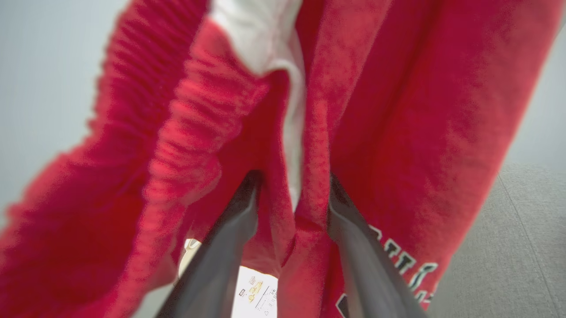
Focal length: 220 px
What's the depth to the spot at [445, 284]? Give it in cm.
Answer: It's 32.0 centimetres away.
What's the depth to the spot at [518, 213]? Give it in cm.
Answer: It's 28.3 centimetres away.
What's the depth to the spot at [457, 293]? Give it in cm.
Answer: It's 28.7 centimetres away.
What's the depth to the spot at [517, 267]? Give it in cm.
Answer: It's 23.6 centimetres away.
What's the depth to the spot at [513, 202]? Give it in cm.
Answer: It's 29.9 centimetres away.
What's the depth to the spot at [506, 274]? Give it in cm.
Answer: It's 24.0 centimetres away.
